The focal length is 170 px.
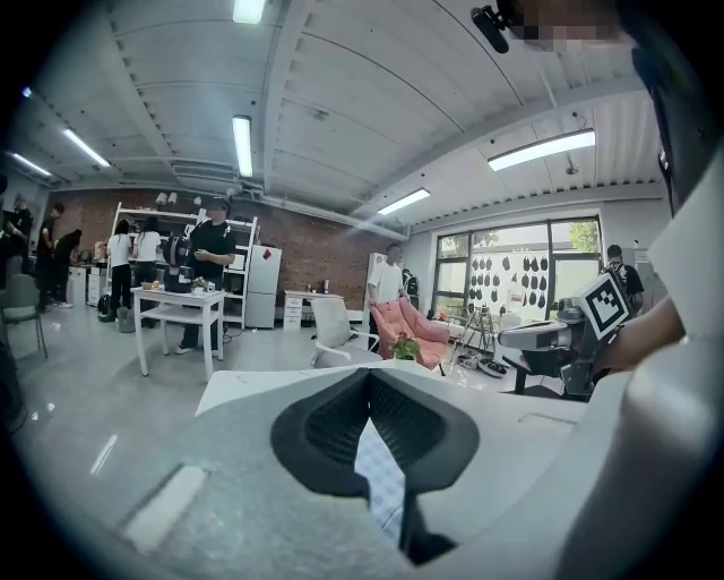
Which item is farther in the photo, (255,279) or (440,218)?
(440,218)

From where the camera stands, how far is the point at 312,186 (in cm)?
304.1

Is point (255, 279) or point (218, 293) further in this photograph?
point (255, 279)

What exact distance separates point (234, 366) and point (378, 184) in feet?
11.468

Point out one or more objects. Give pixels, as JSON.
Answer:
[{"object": "checked cloth", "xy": [380, 485]}]

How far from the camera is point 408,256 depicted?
493.3 centimetres

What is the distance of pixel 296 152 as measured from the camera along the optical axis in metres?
2.100

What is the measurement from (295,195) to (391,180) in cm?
222.7

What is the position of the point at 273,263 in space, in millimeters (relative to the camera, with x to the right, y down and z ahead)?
(-1689, -373, 2889)

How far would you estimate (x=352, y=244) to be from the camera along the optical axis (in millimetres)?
4328

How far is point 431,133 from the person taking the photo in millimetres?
1564

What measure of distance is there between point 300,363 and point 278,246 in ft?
8.502

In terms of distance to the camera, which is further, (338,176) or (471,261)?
(471,261)

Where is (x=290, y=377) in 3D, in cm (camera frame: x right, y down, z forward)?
(-21.9, 27.3, 43.5)

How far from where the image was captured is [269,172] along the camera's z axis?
2.373 metres

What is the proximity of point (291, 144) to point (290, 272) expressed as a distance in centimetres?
250.3

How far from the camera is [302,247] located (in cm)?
372.0

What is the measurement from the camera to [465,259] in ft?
11.952
